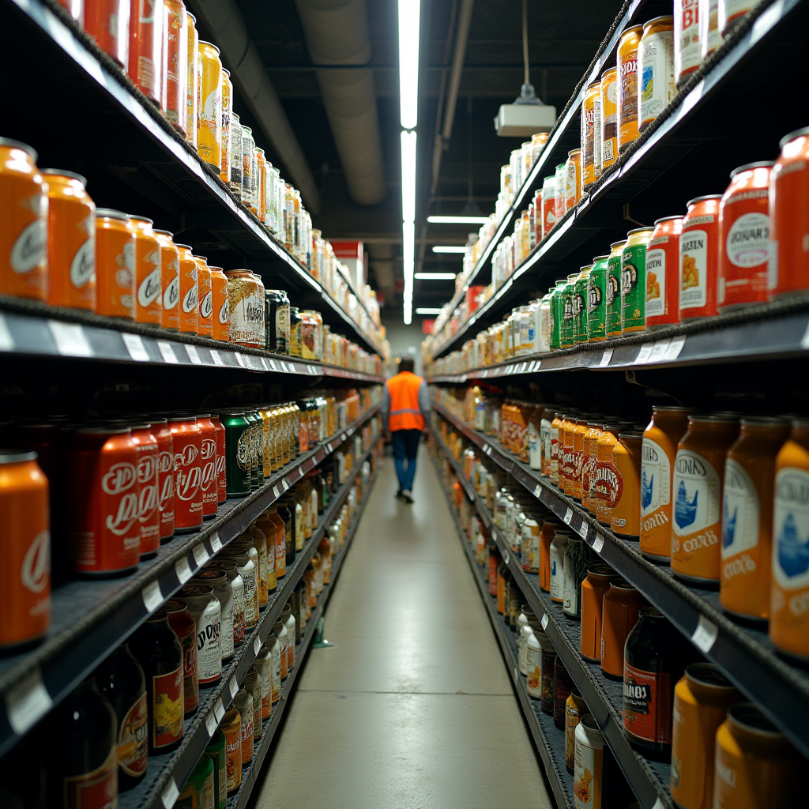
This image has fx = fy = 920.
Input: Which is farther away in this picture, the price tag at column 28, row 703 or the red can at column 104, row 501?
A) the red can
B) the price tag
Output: A) the red can
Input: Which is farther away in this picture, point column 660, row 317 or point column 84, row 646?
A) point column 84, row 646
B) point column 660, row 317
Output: B) point column 660, row 317
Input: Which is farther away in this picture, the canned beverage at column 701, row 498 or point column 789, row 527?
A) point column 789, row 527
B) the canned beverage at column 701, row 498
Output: B) the canned beverage at column 701, row 498
